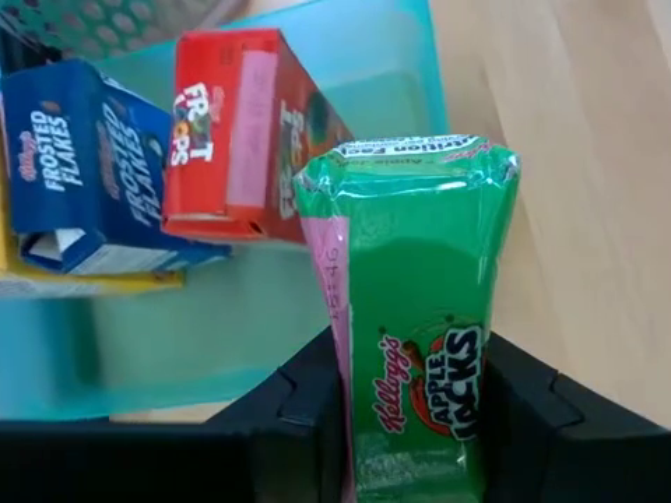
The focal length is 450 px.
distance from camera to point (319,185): 2.7 in.
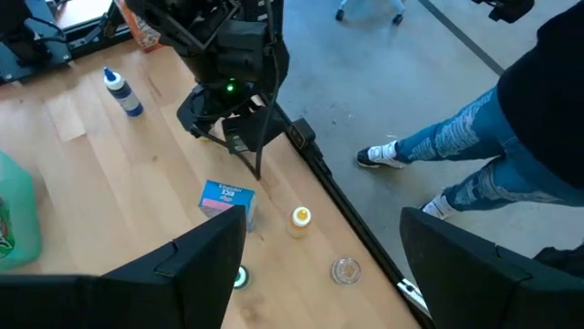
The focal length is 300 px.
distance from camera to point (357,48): 72.4 in.
